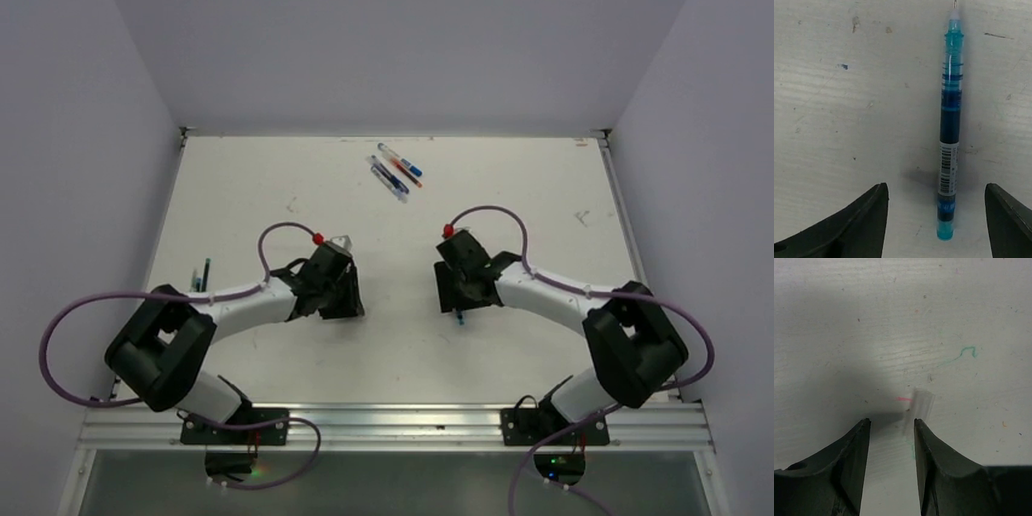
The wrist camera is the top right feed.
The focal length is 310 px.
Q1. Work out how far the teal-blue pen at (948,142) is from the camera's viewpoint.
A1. About 14.9 centimeters.

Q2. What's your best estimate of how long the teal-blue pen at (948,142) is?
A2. It's 12.3 centimeters long.

